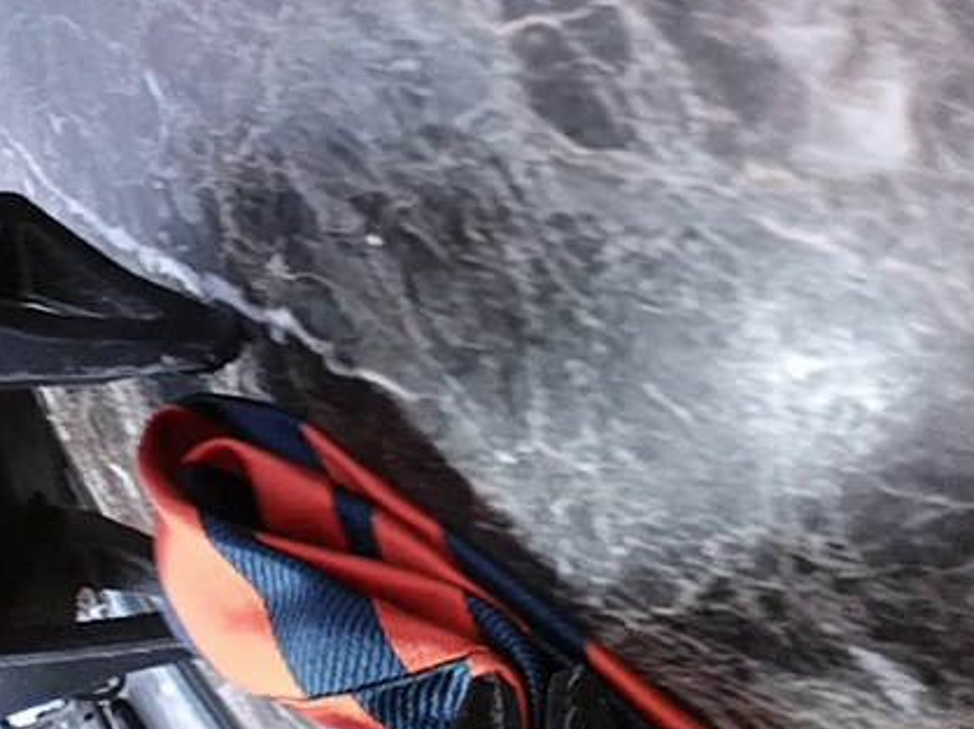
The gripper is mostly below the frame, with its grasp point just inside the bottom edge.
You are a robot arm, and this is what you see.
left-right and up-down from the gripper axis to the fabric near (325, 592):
Left by 1 in / up by 0 in
